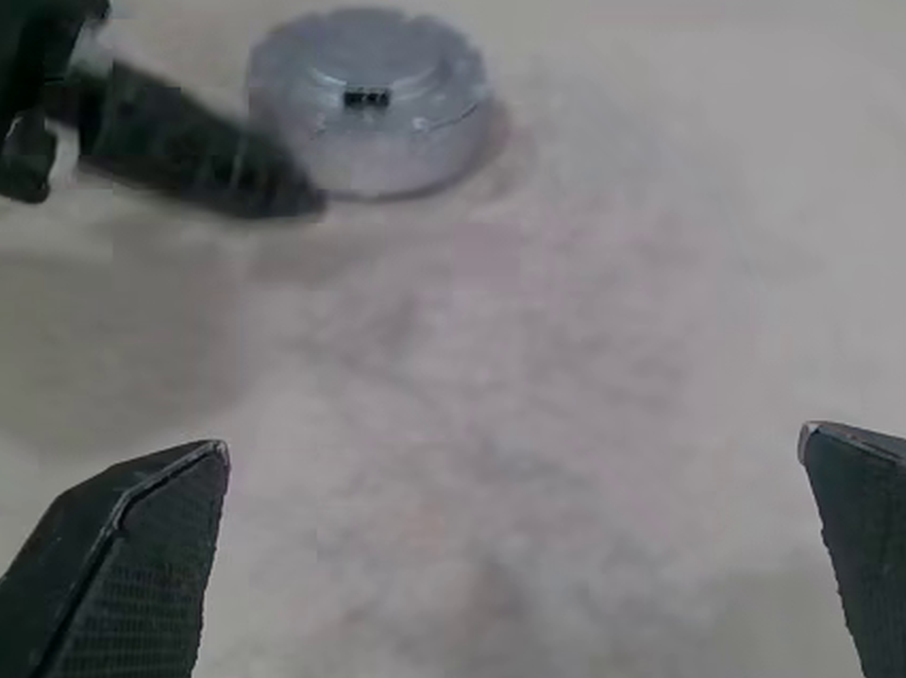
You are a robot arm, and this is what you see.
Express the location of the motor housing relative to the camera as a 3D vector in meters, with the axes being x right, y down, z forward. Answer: -0.026, -0.087, 0.302
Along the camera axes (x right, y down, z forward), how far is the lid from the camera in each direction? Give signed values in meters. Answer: -0.030, -0.122, 0.313
